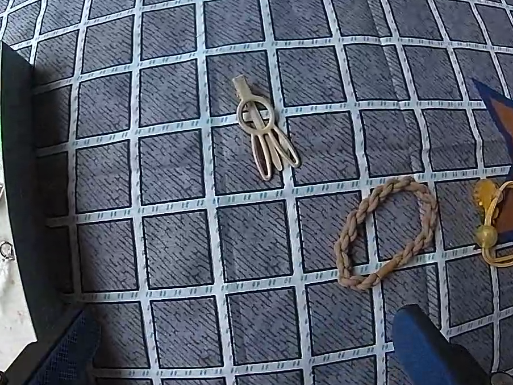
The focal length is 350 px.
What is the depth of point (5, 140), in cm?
15.2
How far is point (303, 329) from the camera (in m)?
0.166
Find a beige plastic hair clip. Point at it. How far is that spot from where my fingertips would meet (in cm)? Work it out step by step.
Where the fingertips would meet: pixel (243, 296), depth ~ 13.1 cm
Beige plastic hair clip: pixel (263, 132), depth ~ 17.5 cm
Forward = object depth - fingertip depth = 17.5 - 13.1 = 4.4 cm
Right of the fingertips ~ 1.0 cm
Down from the fingertips ~ -7.2 cm
Distance = sqrt(forward**2 + right**2 + down**2) = sqrt(4.4**2 + 1.0**2 + (-7.2)**2) = 8.5 cm
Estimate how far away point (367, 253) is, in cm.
17.0
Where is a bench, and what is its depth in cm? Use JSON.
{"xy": [297, 15], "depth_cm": 18.8}
